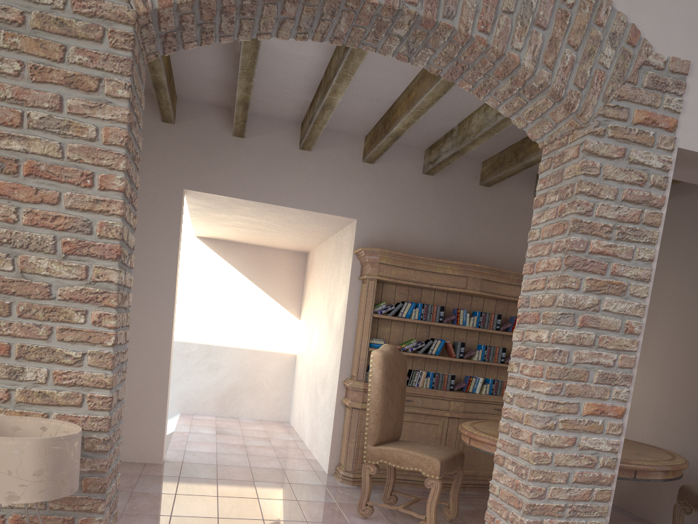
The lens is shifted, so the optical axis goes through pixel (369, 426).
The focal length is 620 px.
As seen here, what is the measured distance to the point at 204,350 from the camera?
7956 millimetres

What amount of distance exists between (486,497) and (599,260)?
3.08 m

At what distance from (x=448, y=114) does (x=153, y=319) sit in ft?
9.04

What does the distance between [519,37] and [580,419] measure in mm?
1575

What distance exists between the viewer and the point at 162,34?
7.59 feet

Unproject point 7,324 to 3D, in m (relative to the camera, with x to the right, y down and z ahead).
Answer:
(-1.27, -0.36, 2.16)

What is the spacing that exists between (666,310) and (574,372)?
3.19m

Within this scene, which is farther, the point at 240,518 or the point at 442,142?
the point at 442,142

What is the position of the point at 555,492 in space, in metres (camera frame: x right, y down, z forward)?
(0.85, 0.30, 2.81)

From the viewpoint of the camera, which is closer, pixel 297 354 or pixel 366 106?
pixel 366 106

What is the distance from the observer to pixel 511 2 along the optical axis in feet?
7.85

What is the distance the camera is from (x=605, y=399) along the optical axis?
279cm

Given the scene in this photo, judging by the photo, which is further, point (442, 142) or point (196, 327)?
point (196, 327)

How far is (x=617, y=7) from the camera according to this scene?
2512 mm

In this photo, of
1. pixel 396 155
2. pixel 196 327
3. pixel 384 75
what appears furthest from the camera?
pixel 196 327

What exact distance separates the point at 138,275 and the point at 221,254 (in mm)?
3045

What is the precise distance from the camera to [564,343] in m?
2.70

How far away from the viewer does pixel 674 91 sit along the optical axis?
2619 millimetres

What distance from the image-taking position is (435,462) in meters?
4.04

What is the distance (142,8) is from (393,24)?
937 millimetres

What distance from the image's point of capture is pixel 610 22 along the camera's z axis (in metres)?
2.51

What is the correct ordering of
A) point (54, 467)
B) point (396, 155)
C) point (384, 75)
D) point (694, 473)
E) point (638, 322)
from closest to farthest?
1. point (54, 467)
2. point (638, 322)
3. point (384, 75)
4. point (694, 473)
5. point (396, 155)

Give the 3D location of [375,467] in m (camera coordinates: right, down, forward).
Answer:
(0.04, 0.27, 4.26)
